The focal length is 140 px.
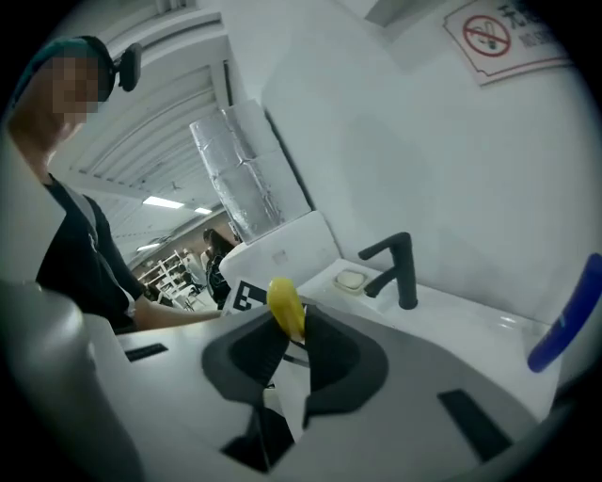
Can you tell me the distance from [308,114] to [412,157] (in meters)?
0.365

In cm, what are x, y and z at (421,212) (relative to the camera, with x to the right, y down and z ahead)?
(25.1, -5.7, 24.3)

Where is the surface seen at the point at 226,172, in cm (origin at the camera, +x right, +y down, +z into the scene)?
(-34.2, -30.3, 56.7)

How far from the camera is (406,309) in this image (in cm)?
26.2

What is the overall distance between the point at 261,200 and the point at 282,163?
207 millimetres

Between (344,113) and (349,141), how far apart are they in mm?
73

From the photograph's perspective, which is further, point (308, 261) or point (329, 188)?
point (308, 261)

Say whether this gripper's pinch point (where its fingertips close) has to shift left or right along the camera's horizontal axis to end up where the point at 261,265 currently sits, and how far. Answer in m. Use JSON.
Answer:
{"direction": "left", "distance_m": 0.157}

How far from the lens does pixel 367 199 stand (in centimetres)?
37.2

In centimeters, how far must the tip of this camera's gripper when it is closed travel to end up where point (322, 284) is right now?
43.4

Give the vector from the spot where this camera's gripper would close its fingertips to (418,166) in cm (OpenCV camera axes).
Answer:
(22.6, -19.2, 10.0)

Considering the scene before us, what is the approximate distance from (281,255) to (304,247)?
10.4 centimetres

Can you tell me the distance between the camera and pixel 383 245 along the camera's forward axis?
0.752ft

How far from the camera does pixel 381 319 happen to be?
281 mm

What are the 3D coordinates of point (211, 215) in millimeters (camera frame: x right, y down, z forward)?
(-3081, -833, 4336)

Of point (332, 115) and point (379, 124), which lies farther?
point (332, 115)

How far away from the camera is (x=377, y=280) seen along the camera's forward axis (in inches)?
9.40

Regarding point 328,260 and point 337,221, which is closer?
point 337,221

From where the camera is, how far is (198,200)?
3.496 meters

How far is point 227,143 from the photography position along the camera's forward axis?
550 mm

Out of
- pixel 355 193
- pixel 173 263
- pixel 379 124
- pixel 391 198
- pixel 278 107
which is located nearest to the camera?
pixel 379 124

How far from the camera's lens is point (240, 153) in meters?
0.573

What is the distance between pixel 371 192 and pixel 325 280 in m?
0.348

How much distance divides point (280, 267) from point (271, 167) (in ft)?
1.523

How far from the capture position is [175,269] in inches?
154.08

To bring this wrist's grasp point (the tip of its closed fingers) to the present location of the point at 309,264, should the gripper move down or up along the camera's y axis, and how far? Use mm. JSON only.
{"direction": "down", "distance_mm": 56}

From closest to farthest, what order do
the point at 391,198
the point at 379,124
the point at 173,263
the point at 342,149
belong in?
the point at 379,124 → the point at 391,198 → the point at 342,149 → the point at 173,263
